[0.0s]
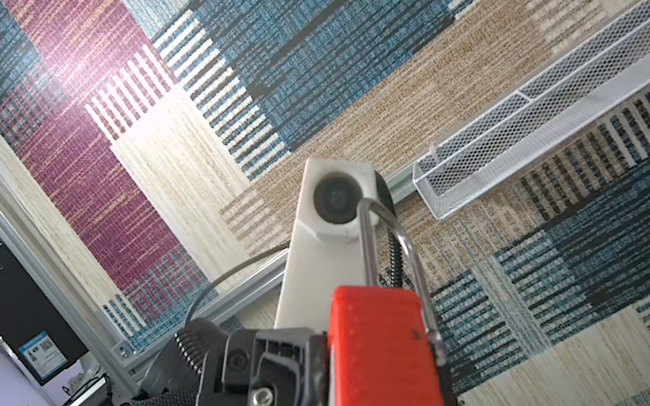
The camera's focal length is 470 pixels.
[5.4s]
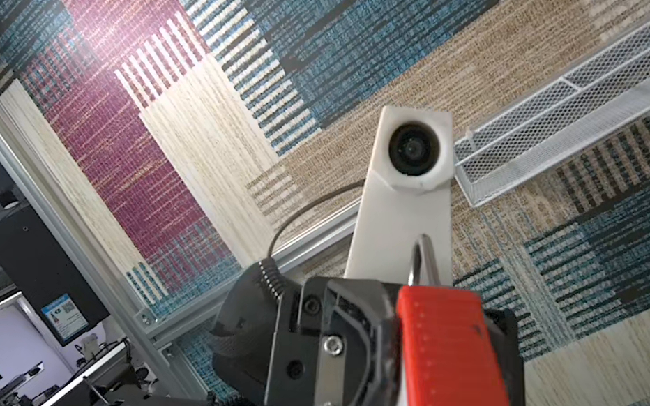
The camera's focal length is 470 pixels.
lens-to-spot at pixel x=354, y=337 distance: 16.5 cm
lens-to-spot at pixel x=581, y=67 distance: 47.9 cm
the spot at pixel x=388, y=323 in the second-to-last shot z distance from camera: 9.5 cm
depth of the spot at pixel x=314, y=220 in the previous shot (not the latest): 21.0 cm
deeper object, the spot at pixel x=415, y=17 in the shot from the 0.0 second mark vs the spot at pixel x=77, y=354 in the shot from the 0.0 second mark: The spot at pixel x=77, y=354 in the shot from the 0.0 second mark
